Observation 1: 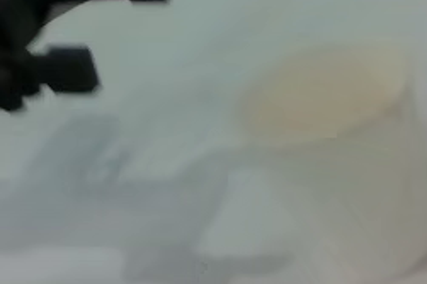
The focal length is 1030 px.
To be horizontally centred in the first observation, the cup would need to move left.
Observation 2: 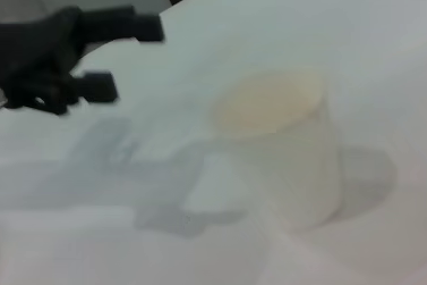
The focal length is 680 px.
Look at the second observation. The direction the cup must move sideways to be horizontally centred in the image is left.
